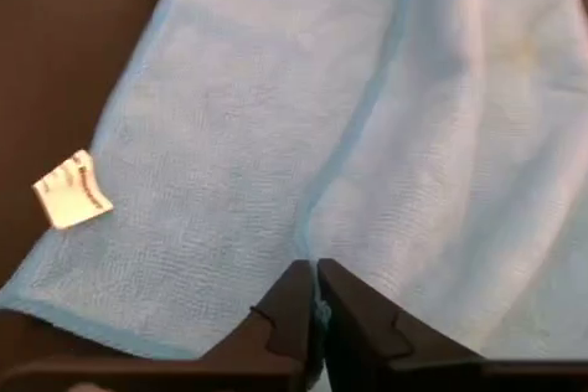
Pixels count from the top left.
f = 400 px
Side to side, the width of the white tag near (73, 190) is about 0.8 in.
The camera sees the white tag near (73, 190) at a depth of 5.5 in.
